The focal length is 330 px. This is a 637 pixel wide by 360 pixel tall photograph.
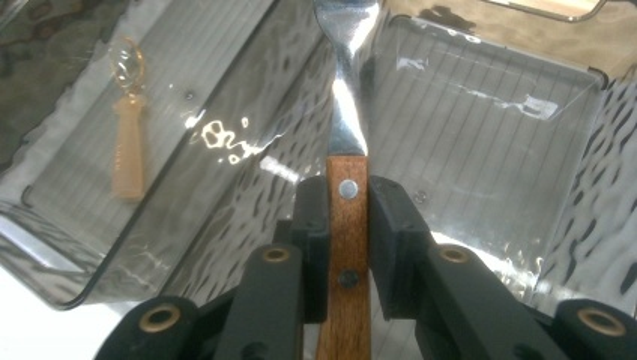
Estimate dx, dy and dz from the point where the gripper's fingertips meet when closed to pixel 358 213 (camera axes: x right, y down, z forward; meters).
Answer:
(0.002, 0.002, -0.025)

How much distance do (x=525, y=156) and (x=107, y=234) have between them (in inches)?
11.00

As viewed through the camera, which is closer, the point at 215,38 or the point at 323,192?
the point at 323,192

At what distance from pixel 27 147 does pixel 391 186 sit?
27.6cm

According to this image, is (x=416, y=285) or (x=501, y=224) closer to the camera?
(x=416, y=285)

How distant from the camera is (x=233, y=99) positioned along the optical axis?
169 mm

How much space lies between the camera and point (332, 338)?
0.081 metres

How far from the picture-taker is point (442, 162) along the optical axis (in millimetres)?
208

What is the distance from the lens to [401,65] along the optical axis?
0.767 ft

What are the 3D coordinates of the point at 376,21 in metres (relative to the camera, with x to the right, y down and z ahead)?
(0.018, -0.048, 0.098)

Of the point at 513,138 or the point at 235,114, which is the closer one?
the point at 235,114

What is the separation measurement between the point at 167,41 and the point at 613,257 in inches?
12.49

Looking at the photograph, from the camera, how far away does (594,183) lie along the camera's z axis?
0.171m

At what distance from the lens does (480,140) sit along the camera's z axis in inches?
8.26

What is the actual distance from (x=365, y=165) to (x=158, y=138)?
0.202 meters

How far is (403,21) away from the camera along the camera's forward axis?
24.6 centimetres

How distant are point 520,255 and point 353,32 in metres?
0.164

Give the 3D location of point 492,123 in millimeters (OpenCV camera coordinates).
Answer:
(114, -37, 213)

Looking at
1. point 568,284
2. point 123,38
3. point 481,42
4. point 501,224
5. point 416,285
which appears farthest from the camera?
point 123,38

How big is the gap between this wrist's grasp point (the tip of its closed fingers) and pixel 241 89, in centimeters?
9.3

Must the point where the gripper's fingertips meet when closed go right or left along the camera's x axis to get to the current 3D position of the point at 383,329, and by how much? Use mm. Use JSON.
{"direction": "right", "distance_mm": 28}

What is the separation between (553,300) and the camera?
0.160 metres

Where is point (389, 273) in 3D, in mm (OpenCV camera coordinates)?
(16, 21, 72)

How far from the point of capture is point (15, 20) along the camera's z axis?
20.7cm

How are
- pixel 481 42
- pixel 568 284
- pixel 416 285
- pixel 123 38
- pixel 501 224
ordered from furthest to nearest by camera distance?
pixel 123 38
pixel 481 42
pixel 501 224
pixel 568 284
pixel 416 285

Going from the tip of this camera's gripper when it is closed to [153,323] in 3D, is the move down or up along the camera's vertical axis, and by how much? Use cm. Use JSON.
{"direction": "down", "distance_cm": 1.8}

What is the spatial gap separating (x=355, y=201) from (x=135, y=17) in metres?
0.279
